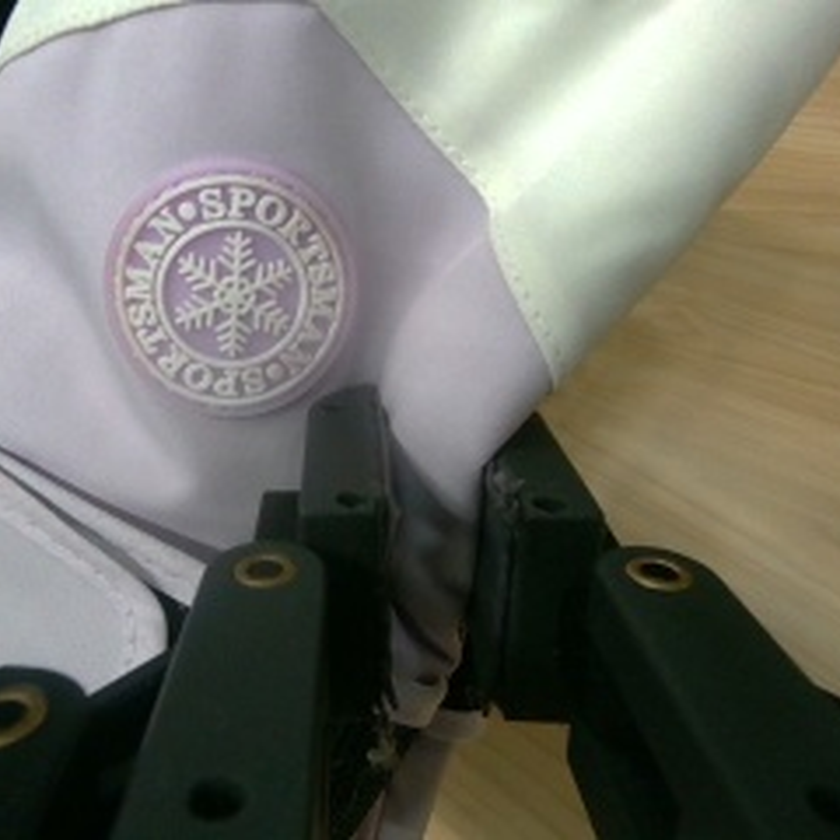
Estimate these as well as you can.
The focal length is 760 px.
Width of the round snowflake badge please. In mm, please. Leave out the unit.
28
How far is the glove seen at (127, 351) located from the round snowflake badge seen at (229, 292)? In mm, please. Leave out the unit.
15
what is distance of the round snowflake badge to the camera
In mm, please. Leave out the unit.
91
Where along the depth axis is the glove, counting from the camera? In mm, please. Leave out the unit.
94
